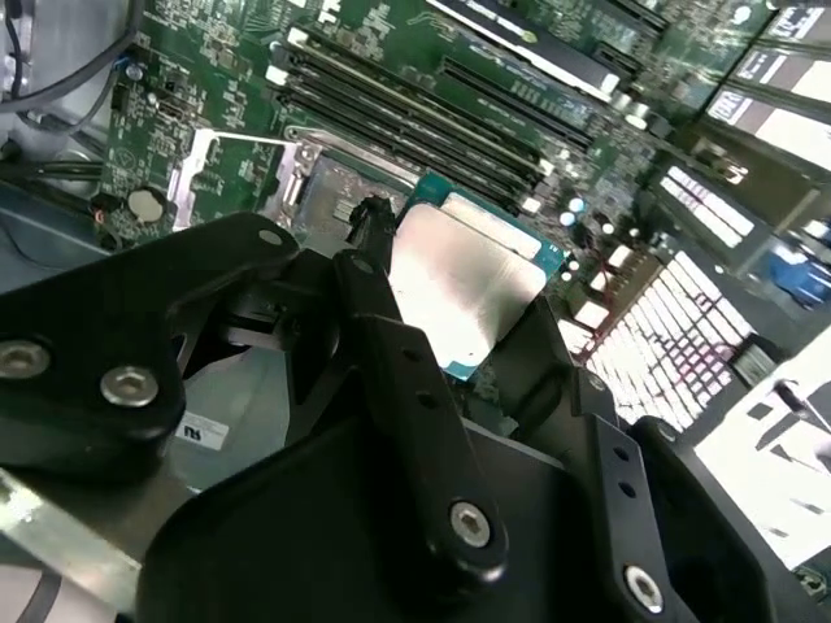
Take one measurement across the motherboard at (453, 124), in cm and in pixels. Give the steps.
Physical size ≈ 31.6 cm
Edges: (112, 124), (683, 124)
Size in the image = 683 − 112 = 571 px
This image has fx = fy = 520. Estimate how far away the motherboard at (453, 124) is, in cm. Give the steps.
Depth = focal length × physical size / size in the image = 520 × 31.6 / 571 = 28.8 cm
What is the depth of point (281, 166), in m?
0.282
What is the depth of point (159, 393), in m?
0.065
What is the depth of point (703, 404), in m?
0.205
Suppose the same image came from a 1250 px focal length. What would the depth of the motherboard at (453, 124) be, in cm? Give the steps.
Depth = focal length × physical size / size in the image = 1250 × 31.6 / 571 = 69.2 cm
